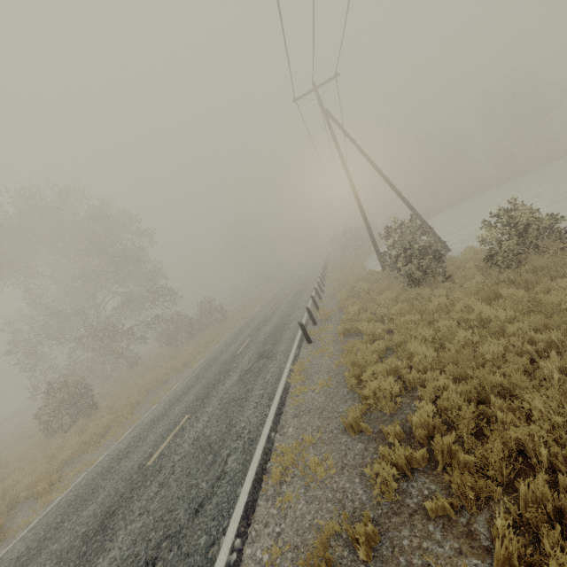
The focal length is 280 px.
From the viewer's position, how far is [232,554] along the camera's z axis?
13.8ft

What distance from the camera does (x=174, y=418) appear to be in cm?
1020

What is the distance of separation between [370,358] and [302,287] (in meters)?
21.0

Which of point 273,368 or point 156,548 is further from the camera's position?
point 273,368

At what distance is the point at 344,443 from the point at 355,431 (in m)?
0.32

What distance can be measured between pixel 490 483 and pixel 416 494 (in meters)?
0.94

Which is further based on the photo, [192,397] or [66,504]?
[192,397]

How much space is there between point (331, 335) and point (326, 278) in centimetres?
1681

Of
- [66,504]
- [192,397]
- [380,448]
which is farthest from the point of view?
[192,397]

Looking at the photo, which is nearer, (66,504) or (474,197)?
(66,504)

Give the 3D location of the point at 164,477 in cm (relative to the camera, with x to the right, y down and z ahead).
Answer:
(-285, 464, 677)

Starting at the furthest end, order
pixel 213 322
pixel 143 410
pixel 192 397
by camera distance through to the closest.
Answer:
pixel 213 322, pixel 143 410, pixel 192 397

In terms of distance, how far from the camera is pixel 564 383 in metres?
4.31

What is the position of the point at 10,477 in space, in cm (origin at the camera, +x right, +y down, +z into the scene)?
(-1152, 820, 1195)

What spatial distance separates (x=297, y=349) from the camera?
1167 centimetres

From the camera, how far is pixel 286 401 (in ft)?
26.5

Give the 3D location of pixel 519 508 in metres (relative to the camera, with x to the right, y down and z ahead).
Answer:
(2.81, 2.67, 3.37)

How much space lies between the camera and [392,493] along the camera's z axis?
3.93 metres

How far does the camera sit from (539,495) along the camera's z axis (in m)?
3.14

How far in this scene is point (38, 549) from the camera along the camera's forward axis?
6395 mm

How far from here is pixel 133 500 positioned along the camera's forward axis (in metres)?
6.44

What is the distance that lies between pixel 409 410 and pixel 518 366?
2143 mm
